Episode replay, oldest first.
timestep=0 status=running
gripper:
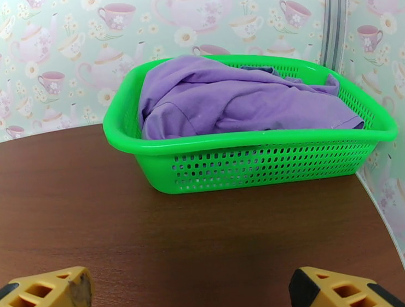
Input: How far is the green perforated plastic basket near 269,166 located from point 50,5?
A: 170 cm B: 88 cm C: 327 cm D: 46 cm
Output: D: 46 cm
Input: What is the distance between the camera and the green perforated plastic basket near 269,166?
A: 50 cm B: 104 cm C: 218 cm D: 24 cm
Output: D: 24 cm
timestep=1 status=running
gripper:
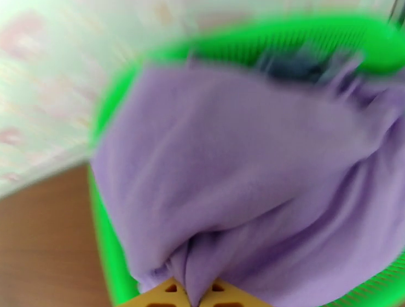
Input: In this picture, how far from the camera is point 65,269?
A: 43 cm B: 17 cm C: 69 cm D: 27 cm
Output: D: 27 cm
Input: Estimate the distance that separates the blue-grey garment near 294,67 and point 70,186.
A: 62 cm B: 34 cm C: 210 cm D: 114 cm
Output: B: 34 cm
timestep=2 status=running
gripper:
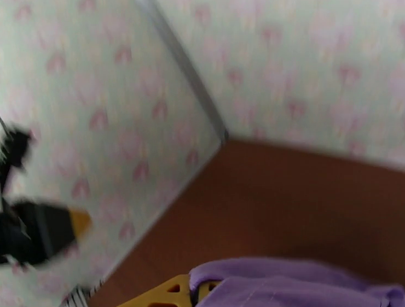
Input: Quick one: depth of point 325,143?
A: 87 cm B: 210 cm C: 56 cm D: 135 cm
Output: C: 56 cm
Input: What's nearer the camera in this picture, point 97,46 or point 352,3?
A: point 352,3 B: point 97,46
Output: A: point 352,3
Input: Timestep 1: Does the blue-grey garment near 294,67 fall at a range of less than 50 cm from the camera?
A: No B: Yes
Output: B: Yes
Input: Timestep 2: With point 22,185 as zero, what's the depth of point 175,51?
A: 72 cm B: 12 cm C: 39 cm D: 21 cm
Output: D: 21 cm
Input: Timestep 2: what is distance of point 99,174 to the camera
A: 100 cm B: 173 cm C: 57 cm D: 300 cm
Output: C: 57 cm
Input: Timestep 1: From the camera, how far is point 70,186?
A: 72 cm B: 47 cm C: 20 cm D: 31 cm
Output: D: 31 cm
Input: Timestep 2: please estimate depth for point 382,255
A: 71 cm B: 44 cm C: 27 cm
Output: C: 27 cm
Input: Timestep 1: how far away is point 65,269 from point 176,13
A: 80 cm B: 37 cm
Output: B: 37 cm
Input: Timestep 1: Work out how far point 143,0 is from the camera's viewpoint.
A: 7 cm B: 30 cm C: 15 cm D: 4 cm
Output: C: 15 cm
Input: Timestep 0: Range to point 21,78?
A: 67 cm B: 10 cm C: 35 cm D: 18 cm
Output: C: 35 cm
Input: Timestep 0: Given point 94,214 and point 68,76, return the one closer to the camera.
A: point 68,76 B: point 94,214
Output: B: point 94,214
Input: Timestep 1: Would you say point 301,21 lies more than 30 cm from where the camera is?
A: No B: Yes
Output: A: No
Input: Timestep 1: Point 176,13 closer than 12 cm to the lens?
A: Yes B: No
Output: B: No
